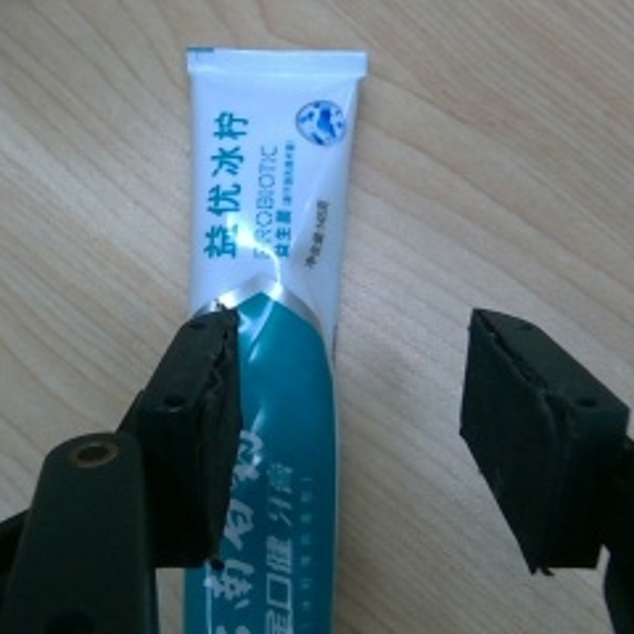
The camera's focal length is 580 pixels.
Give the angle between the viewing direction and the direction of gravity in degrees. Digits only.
7
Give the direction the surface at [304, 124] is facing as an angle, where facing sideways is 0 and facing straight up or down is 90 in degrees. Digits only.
80
